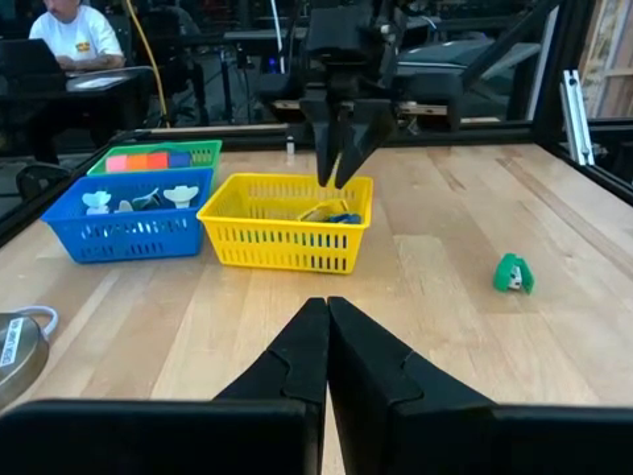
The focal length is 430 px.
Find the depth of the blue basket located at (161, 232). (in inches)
approximately 16.1 inches
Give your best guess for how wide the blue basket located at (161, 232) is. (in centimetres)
approximately 13.9 centimetres
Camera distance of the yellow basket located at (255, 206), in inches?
approximately 18.9 inches
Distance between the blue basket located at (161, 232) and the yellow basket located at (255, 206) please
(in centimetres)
approximately 11.6 centimetres
